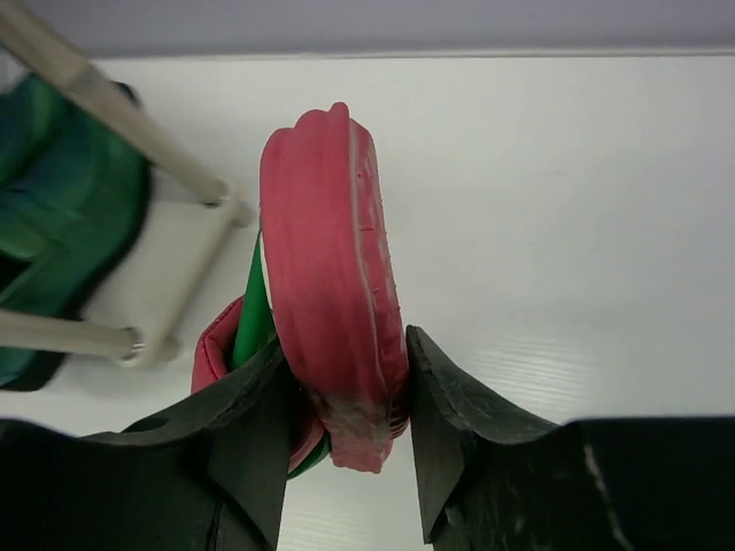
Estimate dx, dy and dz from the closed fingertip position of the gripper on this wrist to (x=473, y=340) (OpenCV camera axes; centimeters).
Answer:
(10.0, 3.7, 26.4)

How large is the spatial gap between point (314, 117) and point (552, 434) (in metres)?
0.096

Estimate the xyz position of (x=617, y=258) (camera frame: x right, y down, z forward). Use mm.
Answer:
(224, -18, 408)

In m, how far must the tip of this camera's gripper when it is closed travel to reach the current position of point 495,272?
0.302

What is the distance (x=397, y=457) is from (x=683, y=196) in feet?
1.150

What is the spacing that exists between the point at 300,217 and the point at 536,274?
0.358 m

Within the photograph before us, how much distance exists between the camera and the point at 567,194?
0.429 m

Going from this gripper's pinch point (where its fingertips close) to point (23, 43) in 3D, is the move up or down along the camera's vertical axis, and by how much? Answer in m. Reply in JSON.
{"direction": "up", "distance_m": 0.142}

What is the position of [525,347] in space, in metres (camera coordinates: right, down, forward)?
(0.139, 0.061, 0.403)

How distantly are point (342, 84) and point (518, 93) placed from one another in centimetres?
18.9

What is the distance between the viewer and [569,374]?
1.285ft

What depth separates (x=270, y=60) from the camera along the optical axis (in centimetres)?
52.8

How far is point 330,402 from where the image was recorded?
4.55 inches

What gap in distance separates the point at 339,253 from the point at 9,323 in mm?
293

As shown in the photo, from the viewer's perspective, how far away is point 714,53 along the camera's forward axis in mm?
441

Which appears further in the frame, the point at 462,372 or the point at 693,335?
the point at 693,335

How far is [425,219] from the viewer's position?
449mm

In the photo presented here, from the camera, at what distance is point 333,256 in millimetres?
99

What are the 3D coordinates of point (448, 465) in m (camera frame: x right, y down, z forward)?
(0.012, 0.028, 0.069)

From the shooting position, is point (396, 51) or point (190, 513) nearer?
point (190, 513)

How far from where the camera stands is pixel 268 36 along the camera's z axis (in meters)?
0.519

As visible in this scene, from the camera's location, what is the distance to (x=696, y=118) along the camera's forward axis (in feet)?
1.392

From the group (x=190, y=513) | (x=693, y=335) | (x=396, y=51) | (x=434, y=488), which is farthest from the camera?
(x=396, y=51)

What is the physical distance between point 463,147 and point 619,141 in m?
0.148

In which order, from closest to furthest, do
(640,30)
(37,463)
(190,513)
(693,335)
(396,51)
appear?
(37,463) < (190,513) < (693,335) < (640,30) < (396,51)

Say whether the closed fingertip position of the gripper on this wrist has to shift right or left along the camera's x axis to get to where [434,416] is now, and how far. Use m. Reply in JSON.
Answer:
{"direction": "right", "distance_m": 0.017}

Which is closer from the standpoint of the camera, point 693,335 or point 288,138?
point 288,138
